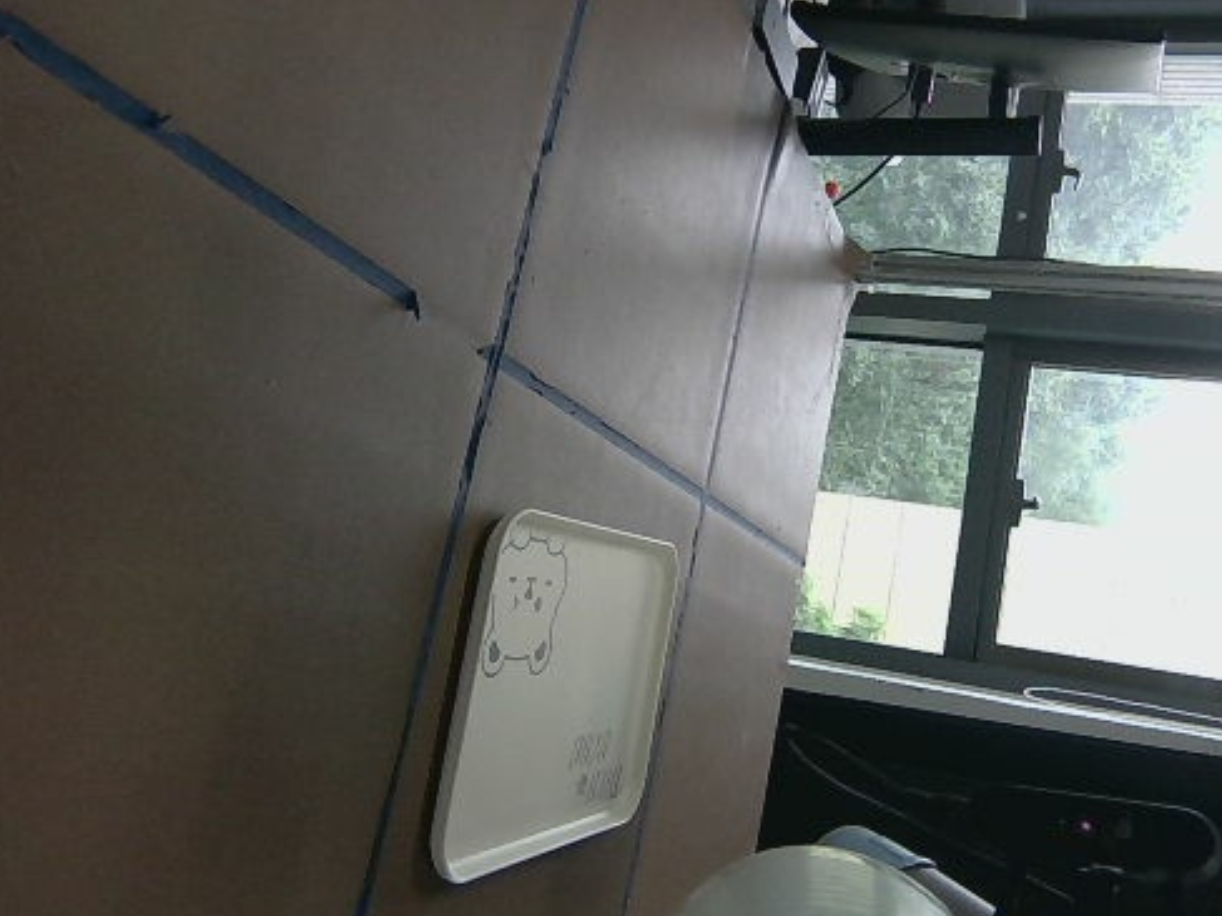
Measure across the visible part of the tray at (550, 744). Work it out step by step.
Real size ≈ 22.3 cm
Opposite edges: (529, 857), (589, 526)
Apparent size = sqrt((589 - 529)^2 + (857 - 526)^2) = 336 px
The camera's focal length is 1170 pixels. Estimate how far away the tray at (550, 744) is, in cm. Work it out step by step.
Depth = focal length * real size / apparent size = 1170 * 22.3 / 336 = 77.7 cm
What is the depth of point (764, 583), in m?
1.271
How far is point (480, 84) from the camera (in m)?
0.636
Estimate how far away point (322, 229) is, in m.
0.525
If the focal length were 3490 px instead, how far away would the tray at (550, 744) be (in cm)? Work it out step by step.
Depth = focal length * real size / apparent size = 3490 * 22.3 / 336 = 231.6 cm
